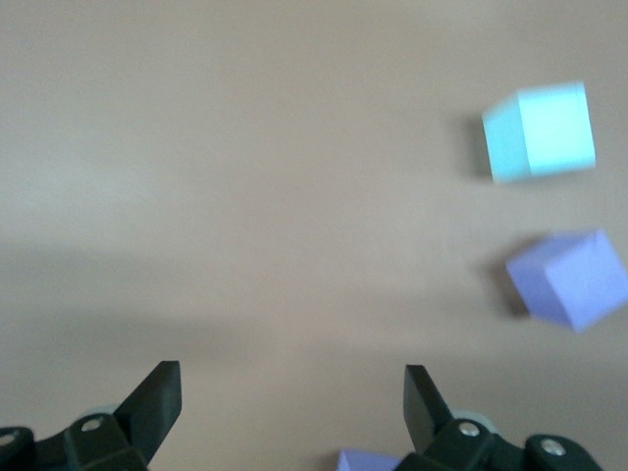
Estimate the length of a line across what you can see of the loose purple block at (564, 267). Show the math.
Actual size ≈ 8.5 cm
Edge pixels: (548, 237), (594, 322)
Size in pixels = sqrt((594 - 548)^2 + (322 - 237)^2) = 97 px
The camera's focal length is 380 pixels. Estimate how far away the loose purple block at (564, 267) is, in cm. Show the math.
Depth = focal length * actual size / size in pixels = 380 * 8.5 / 97 = 33.3 cm
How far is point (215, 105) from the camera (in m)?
0.344
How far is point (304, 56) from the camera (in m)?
0.350
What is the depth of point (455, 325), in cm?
35.8
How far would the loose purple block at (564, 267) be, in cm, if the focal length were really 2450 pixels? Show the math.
Depth = focal length * actual size / size in pixels = 2450 * 8.5 / 97 = 214.7 cm
